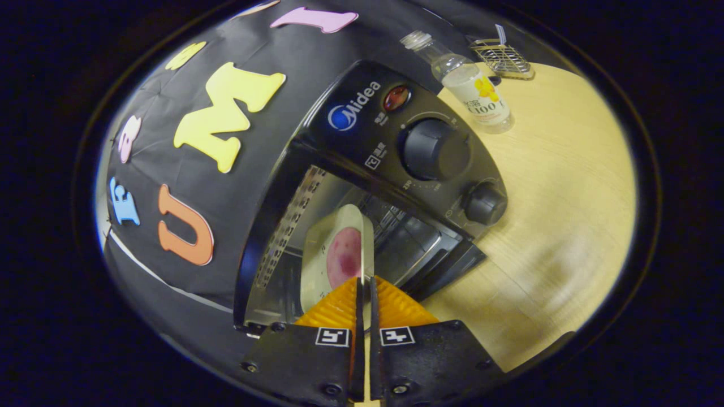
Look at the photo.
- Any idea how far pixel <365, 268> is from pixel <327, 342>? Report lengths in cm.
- Roughly 8.2 centimetres.
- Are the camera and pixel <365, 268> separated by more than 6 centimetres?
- Yep.
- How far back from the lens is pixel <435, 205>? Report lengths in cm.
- Roughly 10.5 centimetres.
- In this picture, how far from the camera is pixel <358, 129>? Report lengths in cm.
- Roughly 6.9 centimetres.
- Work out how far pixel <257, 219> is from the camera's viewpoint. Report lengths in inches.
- Roughly 3.6 inches.
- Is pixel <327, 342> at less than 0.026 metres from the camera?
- Nope.
